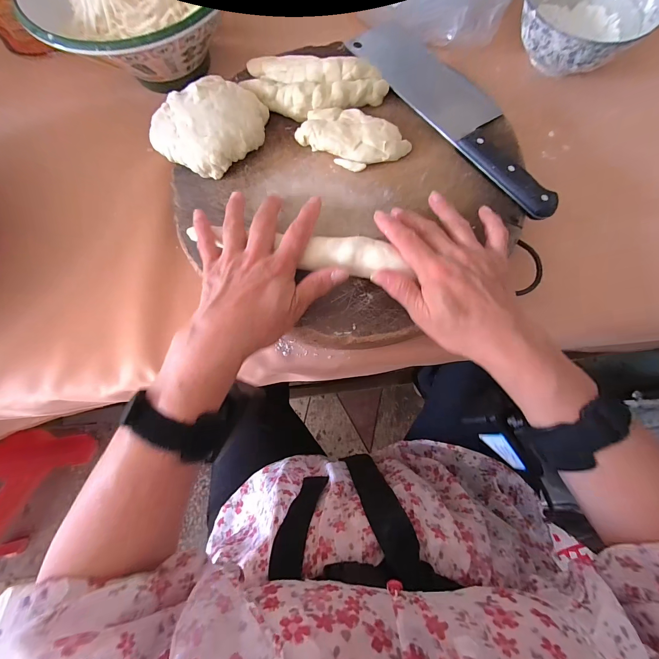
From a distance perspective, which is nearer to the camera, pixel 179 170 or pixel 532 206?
pixel 532 206

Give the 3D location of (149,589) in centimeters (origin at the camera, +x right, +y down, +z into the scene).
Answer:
(-10.9, 15.8, 18.6)

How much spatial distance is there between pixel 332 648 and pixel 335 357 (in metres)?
0.202

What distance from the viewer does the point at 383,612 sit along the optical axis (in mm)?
179

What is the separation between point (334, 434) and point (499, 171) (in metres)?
0.834

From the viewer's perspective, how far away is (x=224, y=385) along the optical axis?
221 millimetres

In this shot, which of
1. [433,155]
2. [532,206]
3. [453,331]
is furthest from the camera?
[433,155]

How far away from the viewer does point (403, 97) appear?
33.3cm

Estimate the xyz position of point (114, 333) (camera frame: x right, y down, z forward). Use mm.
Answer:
(-222, 4, 316)

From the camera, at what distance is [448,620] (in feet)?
0.579

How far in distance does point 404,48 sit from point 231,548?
0.584 meters

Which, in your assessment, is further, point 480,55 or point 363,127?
point 480,55

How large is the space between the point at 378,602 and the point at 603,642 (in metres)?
0.124

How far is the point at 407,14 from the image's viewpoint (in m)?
0.374

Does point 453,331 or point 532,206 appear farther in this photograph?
point 532,206

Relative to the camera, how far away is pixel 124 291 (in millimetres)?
322

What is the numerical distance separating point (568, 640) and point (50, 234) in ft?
1.786

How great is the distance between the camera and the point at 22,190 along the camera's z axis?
350 millimetres

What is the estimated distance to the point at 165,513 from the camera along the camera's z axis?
8.11 inches

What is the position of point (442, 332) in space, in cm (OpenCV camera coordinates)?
(8.9, 0.2, 24.2)

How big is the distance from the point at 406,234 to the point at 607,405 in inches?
7.33

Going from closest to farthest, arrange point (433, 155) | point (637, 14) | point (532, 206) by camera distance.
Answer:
point (532, 206) → point (433, 155) → point (637, 14)

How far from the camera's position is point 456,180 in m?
0.307
